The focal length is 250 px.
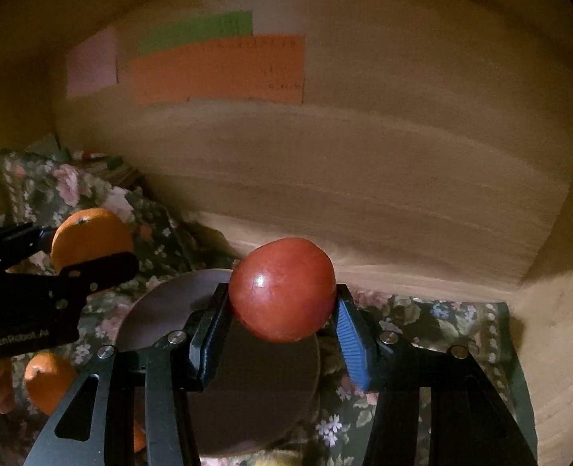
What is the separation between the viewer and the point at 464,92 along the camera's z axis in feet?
0.45

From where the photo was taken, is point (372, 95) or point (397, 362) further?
point (372, 95)

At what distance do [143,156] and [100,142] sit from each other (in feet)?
0.33

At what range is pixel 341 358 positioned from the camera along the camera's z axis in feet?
0.70

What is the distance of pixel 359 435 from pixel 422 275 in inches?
7.32

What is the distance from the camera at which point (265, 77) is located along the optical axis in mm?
183

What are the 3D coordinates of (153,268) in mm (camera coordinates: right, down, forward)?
(-160, 43, 263)

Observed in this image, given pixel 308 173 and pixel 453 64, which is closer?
pixel 453 64

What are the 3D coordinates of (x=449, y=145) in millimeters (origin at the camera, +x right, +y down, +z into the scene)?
(141, -74, 169)

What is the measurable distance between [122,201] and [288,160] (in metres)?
0.18

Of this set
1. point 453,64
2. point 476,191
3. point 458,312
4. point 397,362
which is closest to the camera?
point 397,362

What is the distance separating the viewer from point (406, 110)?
0.17 m

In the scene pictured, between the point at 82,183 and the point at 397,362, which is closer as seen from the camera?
the point at 397,362

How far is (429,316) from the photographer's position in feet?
0.79

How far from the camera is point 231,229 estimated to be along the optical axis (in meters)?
0.29

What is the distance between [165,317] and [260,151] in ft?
0.63

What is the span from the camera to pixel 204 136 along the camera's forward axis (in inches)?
9.12

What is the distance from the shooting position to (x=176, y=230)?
0.838ft

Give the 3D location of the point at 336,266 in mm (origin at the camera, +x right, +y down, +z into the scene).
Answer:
(58, 38, 279)

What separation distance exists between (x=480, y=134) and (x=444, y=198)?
0.234 feet

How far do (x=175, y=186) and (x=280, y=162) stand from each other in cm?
14.3

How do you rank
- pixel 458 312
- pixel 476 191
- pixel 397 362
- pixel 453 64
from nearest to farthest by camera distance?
1. pixel 397 362
2. pixel 453 64
3. pixel 476 191
4. pixel 458 312

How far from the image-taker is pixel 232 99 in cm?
20.1
